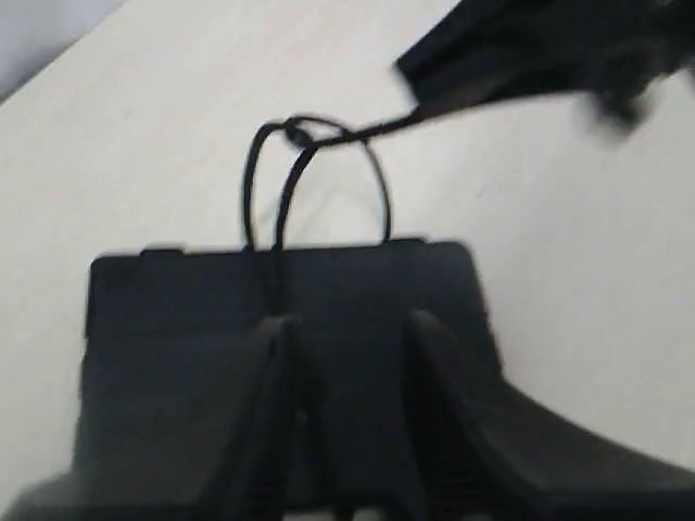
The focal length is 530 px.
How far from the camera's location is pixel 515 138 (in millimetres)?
529

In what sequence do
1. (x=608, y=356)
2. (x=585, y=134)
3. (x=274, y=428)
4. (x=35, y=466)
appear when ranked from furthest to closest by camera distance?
(x=585, y=134) > (x=608, y=356) > (x=35, y=466) > (x=274, y=428)

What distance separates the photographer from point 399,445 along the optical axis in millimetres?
323

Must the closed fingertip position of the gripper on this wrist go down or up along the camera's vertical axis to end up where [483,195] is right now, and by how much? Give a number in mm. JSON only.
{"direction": "up", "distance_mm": 69}

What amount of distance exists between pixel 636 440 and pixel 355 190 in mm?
296

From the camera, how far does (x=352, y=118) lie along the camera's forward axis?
51.4cm

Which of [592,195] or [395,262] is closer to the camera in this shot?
[395,262]

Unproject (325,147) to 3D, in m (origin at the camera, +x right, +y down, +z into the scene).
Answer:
(-0.019, -0.082, 0.491)

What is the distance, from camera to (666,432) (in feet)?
1.36

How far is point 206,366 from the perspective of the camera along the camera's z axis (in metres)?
0.33

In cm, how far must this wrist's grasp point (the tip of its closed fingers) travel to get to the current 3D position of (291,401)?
1.5

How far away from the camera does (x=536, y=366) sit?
42.5 centimetres

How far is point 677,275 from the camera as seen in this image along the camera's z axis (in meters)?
0.48

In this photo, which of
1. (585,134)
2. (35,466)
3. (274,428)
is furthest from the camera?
(585,134)

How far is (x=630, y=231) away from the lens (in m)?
0.50

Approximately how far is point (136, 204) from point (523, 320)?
33.2 cm

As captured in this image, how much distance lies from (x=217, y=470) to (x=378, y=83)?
514 millimetres

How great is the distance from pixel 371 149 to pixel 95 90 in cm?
25.5

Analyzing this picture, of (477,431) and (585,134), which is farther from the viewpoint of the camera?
(585,134)

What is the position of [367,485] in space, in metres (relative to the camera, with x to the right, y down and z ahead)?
(0.013, 0.144, 0.312)

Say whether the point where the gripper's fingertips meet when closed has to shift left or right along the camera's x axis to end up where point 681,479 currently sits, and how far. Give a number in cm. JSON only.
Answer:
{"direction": "right", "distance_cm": 3.2}

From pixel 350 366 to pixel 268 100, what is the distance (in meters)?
0.28

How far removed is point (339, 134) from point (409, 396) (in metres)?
0.41

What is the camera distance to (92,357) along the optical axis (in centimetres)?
32.2

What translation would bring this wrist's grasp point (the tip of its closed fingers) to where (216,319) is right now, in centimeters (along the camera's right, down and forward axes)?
(-8.3, 2.1, 22.0)

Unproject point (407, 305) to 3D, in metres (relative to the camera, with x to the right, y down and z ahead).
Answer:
(0.042, 0.047, 0.362)

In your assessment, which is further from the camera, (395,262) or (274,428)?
(395,262)
